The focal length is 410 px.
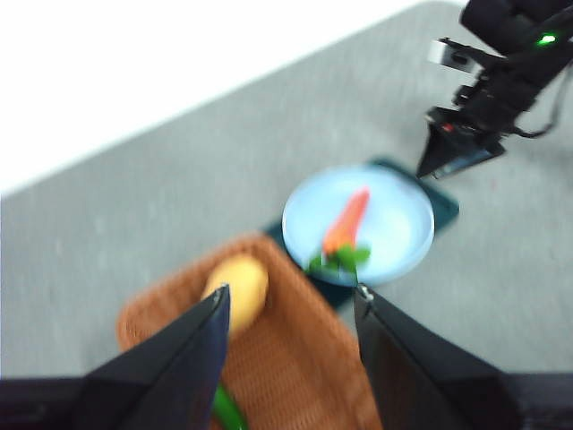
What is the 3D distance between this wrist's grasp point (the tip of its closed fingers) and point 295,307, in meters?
0.335

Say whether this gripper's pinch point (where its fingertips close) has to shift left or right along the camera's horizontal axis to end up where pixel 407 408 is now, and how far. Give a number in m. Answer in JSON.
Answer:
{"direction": "right", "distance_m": 0.025}

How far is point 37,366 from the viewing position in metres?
0.483

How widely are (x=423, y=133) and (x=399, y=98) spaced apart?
0.364ft

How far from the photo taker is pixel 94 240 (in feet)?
2.026

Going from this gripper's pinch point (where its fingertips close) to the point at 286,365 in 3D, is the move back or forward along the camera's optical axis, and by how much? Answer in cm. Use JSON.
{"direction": "forward", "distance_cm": 31.3}

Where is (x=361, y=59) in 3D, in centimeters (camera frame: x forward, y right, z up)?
(89.9, 15.0, 34.4)

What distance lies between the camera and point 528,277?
0.498m

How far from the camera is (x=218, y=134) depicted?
2.519 feet

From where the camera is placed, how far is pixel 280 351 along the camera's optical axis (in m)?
0.457

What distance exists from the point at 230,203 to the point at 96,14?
1.183 ft

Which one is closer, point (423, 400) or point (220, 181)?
point (423, 400)

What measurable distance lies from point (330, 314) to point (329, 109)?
47.7 centimetres

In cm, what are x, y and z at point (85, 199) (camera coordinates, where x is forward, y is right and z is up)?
(68.4, -34.8, 2.7)

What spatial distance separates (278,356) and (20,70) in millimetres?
573

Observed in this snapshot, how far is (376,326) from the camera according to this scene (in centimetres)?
10.7

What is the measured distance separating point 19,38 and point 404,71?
0.682 m

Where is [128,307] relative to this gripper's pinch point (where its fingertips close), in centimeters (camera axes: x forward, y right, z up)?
(31.8, -18.2, -7.5)

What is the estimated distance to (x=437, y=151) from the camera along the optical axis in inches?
21.09

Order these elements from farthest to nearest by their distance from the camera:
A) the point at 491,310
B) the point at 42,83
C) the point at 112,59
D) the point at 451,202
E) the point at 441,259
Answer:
the point at 112,59
the point at 42,83
the point at 451,202
the point at 441,259
the point at 491,310

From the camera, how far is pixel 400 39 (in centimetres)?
93.9

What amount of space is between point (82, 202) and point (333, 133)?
0.446 metres

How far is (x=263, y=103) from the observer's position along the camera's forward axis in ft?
2.697

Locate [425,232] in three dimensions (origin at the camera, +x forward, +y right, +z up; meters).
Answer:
(0.545, 0.177, -0.023)

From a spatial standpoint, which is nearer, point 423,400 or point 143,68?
point 423,400

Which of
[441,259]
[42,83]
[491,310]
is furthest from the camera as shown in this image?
[42,83]

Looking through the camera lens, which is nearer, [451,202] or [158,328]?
[158,328]
